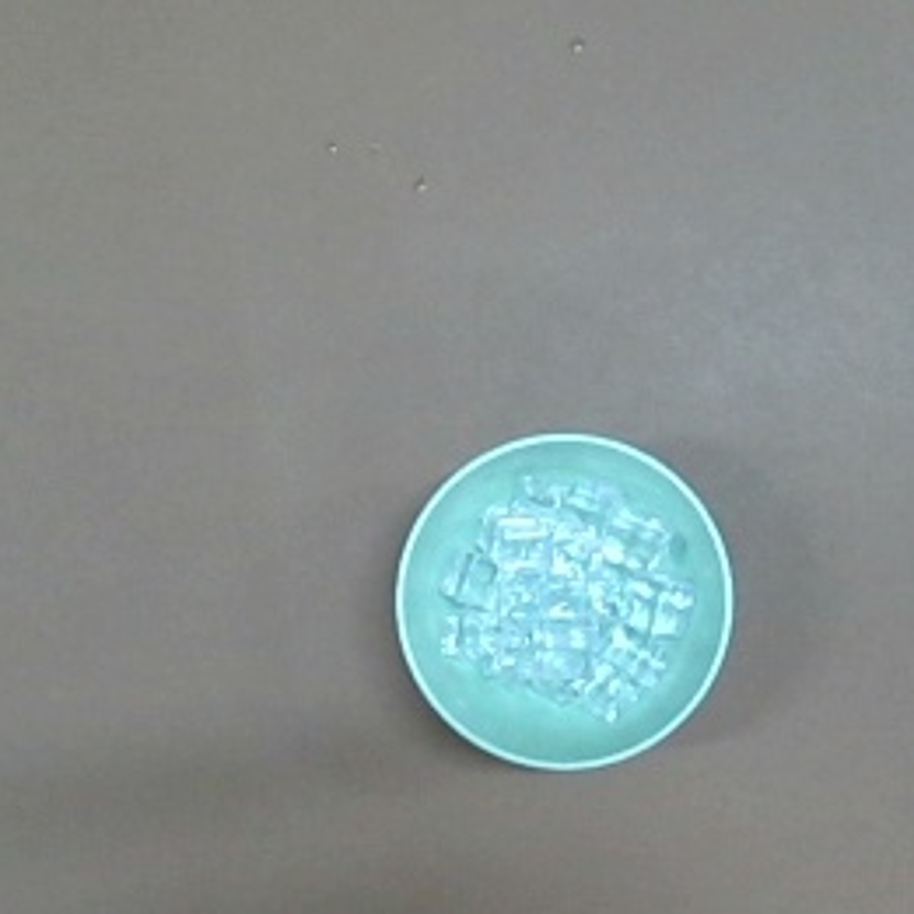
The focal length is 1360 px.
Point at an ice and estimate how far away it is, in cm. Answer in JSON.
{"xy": [572, 590], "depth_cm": 57.3}
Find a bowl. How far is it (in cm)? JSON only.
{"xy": [453, 684], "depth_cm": 56.7}
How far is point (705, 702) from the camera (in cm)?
60.3
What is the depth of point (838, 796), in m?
0.61
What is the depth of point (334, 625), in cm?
59.6
